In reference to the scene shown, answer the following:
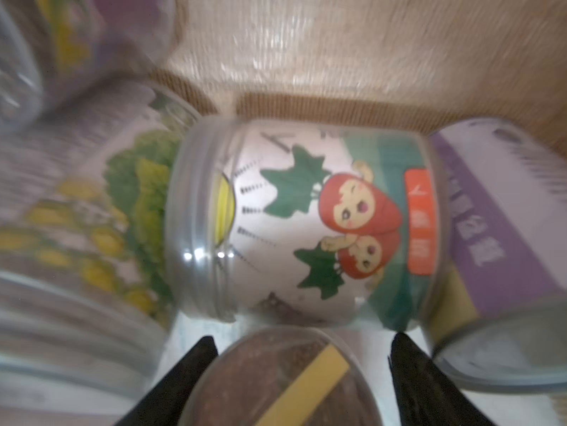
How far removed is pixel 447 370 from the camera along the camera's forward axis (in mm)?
88

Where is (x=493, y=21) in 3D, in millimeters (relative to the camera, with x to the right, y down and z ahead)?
(66, -56, 69)

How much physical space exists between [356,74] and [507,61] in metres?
0.05

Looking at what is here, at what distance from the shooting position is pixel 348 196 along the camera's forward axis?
79 mm

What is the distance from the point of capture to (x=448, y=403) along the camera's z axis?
58 mm

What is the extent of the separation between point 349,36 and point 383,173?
0.04 m

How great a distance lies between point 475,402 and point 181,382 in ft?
0.64

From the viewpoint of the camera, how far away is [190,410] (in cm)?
6.7

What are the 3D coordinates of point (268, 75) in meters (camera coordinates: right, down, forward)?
(-0.005, -0.048, 0.089)

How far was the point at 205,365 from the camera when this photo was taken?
8.6cm

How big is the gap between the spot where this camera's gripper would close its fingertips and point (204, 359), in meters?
0.04

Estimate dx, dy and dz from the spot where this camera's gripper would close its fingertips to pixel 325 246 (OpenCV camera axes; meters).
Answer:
(0.006, -0.039, -0.015)

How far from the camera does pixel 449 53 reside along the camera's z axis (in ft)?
0.25

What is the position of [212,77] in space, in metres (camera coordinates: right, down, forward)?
(-0.027, -0.049, 0.094)

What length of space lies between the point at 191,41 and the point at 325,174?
6.6 centimetres

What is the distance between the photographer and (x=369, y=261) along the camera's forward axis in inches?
3.14

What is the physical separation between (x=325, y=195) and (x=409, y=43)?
2.14 inches

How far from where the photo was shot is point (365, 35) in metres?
0.07

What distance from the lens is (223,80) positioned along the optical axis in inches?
3.70

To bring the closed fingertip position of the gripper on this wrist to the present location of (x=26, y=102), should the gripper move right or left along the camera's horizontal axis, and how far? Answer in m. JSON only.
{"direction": "left", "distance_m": 0.072}

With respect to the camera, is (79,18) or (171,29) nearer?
(79,18)

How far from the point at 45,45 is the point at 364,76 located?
0.09 metres
